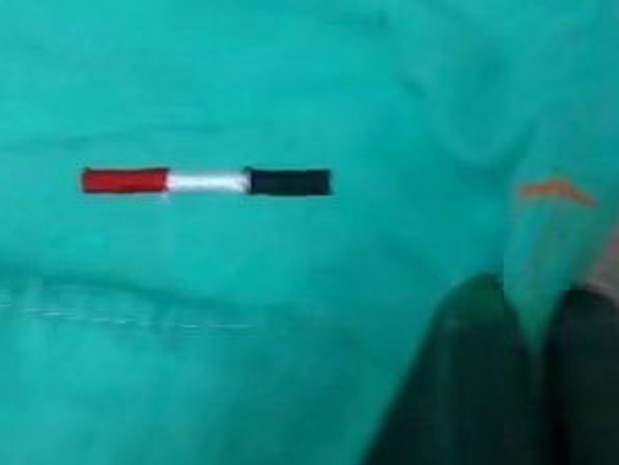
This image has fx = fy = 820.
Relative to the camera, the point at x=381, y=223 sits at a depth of 11.6 cm.
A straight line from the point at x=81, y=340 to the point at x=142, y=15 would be 5.3 cm long.
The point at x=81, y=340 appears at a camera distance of 12.8 cm.
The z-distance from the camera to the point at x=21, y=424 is 12.5 cm.
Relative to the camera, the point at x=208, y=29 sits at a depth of 13.3 cm.
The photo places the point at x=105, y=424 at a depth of 12.1 cm.
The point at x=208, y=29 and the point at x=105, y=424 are 6.3 cm apart.
